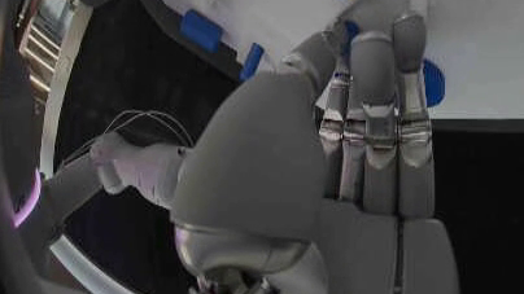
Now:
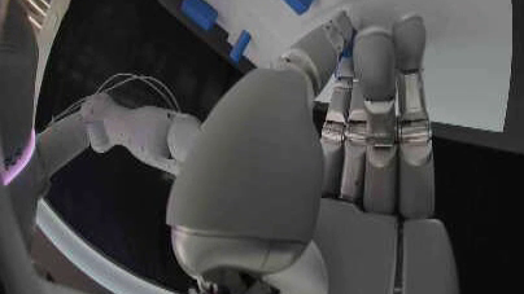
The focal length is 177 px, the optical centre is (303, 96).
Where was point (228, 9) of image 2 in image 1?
[233, 21]
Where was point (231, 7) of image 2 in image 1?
[237, 17]
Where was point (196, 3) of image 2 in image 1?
[196, 21]
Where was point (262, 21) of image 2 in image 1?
[278, 26]
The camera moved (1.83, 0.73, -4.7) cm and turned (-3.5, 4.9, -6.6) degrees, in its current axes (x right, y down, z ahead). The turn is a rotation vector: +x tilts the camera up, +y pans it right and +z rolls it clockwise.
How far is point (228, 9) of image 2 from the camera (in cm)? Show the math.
In image 1: (233, 21)
Lens distortion: too large to triangulate
Estimated depth ≈ 21.9 cm
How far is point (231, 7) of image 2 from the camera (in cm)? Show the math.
In image 1: (237, 17)
Lens distortion: too large to triangulate
Estimated depth ≈ 20.8 cm
